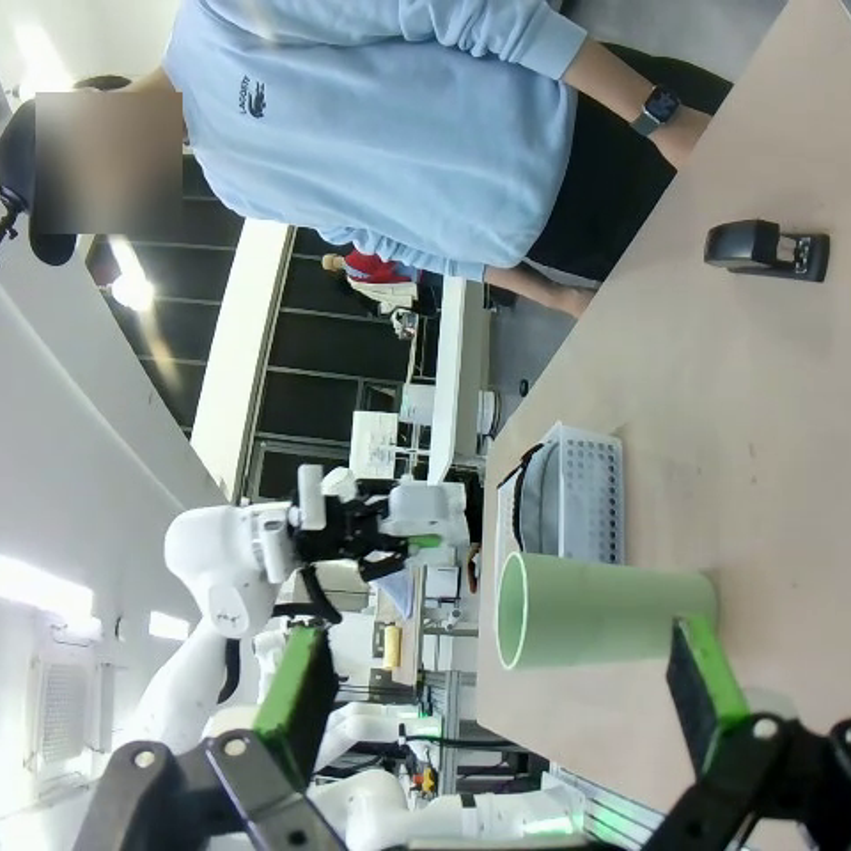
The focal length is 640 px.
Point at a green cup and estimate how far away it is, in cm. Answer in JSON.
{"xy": [566, 612], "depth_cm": 42.5}
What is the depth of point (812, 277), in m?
0.368
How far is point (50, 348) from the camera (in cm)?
240.7
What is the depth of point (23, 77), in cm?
251.4
